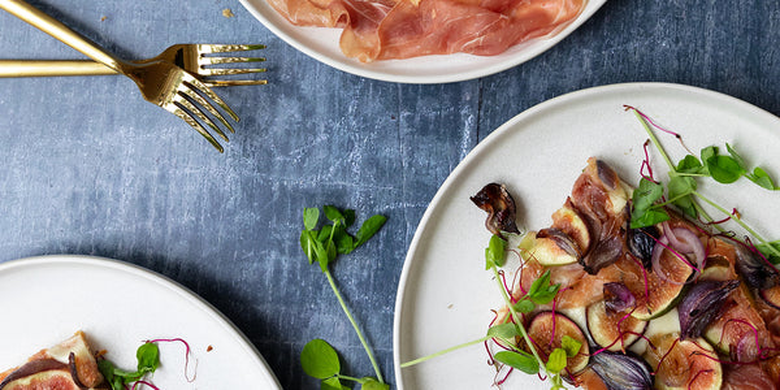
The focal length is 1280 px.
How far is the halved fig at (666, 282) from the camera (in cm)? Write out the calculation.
Endpoints: (677, 251), (639, 319)
Real span ≈ 4.3 cm
Span in pixels = √((677 - 639)² + (319 - 251)²) = 78 px
Distance = focal length × real span / span in pixels = 1280 × 4.3 / 78 = 70.6 cm
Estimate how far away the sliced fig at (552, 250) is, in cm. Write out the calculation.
Endpoints: (519, 248), (577, 249)
Real span ≈ 3.3 cm
Span in pixels = √((577 - 519)² + (249 - 248)²) = 58 px
Distance = focal length × real span / span in pixels = 1280 × 3.3 / 58 = 72.8 cm
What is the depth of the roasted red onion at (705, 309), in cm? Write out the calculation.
Endpoints: (722, 281), (683, 339)
Real span ≈ 3.9 cm
Span in pixels = √((722 - 683)² + (339 - 281)²) = 70 px
Distance = focal length × real span / span in pixels = 1280 × 3.9 / 70 = 71.3 cm
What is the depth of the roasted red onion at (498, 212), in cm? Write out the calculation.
Endpoints: (488, 183), (517, 234)
Real span ≈ 3.3 cm
Span in pixels = √((517 - 488)² + (234 - 183)²) = 59 px
Distance = focal length × real span / span in pixels = 1280 × 3.3 / 59 = 71.6 cm
